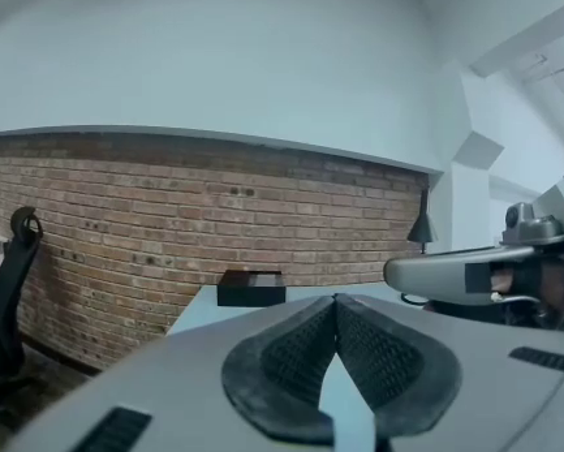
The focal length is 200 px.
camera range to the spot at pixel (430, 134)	0.827 meters
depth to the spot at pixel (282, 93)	0.770 meters
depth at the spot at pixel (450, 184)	0.821 meters
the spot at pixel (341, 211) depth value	0.967 meters
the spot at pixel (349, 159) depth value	0.953 meters
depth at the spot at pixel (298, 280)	0.969 meters
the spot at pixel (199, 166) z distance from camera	0.899 meters
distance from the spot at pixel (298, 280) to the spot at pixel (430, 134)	1.085 meters
